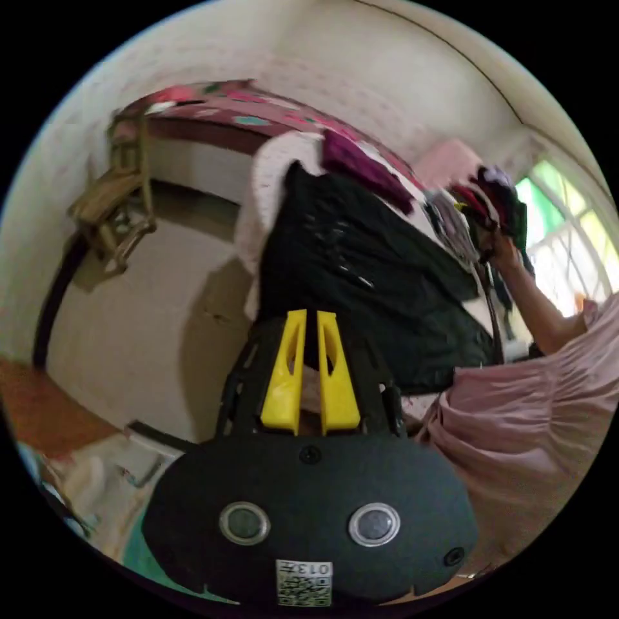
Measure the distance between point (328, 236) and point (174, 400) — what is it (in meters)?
1.156

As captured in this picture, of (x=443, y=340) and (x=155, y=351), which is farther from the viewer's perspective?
(x=155, y=351)

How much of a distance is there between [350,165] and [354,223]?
28.3 centimetres

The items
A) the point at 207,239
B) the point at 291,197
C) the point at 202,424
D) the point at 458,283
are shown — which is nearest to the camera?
the point at 291,197

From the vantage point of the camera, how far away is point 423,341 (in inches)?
14.73

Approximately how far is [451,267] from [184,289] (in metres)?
1.508

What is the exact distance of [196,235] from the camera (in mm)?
1148

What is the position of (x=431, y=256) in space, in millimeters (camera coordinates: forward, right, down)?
(567, 437, -211)

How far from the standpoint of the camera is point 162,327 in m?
0.893

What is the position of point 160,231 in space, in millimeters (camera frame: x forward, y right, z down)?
(1026, -1177, -643)

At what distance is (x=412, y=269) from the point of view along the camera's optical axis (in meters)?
0.450

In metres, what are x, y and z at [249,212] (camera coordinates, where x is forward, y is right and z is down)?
(0.343, -0.137, -0.219)

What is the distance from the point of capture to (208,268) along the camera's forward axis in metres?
1.132

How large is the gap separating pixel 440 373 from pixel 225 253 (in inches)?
55.64

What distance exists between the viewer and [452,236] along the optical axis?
725 mm

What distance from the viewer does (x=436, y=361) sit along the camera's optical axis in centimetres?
38.1

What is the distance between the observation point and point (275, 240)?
0.283 metres

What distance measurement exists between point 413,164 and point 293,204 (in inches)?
126.87

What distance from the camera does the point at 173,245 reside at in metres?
1.050

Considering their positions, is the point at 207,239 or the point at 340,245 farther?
the point at 207,239

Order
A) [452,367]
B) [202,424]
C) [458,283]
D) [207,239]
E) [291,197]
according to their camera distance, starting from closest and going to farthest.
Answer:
1. [291,197]
2. [452,367]
3. [458,283]
4. [202,424]
5. [207,239]

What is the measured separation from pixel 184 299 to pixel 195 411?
2.275 feet

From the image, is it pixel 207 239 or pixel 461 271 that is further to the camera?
pixel 207 239
